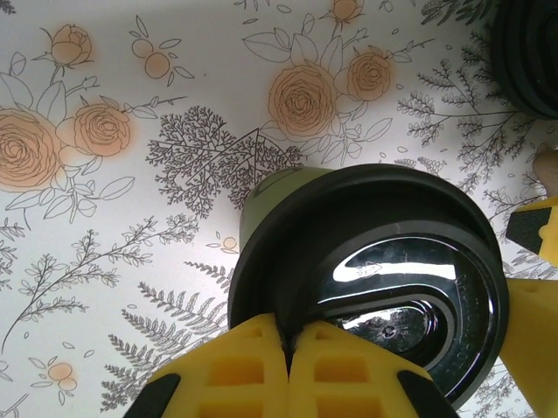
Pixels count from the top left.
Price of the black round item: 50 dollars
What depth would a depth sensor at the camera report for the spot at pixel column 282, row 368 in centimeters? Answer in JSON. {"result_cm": 7}
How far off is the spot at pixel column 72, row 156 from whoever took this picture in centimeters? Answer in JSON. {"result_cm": 17}
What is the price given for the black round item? 50 dollars
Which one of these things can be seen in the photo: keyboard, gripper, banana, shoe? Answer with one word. Gripper
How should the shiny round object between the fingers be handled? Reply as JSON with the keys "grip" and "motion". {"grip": "hold the rim firmly without squeezing too hard", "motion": "move slowly and keep it steady"}
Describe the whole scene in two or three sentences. Yellow fingers reach in from the bottom edge and meet at the rim of a glossy black round object, with something pale green partly hidden behind it. The surface below is white with orange flowers and dark line-drawn leaves and ferns. Another black object is partly visible in the top right corner, and more yellow and black parts show at the right edge.
